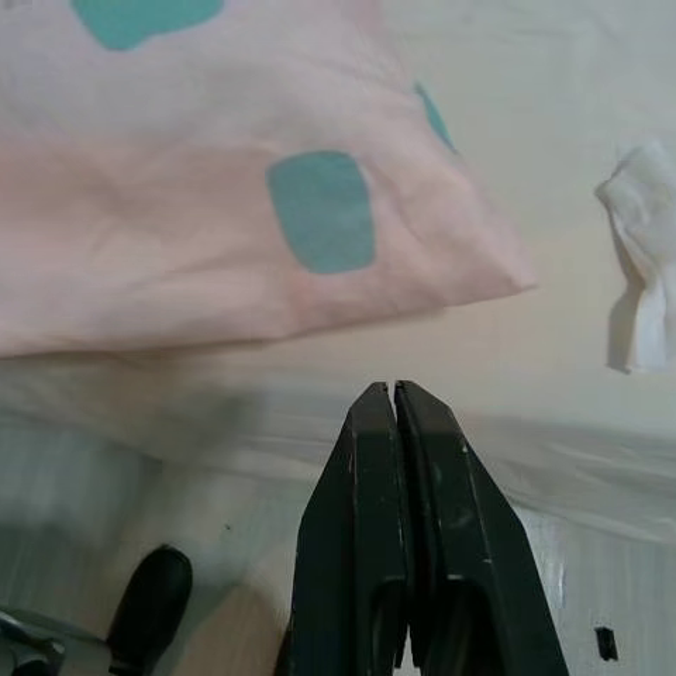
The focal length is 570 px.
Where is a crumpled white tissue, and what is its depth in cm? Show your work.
Location: (652, 261)
Edges: (633, 149), (668, 363)
Size in the image = √((668 − 633)² + (363 − 149)²) = 217 px
Real size ≈ 11.7 cm
Depth = focal length × real size / size in the image = 570 × 11.7 / 217 = 30.7 cm
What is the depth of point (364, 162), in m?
0.21
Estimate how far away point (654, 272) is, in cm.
29.4
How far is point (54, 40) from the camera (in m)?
0.19
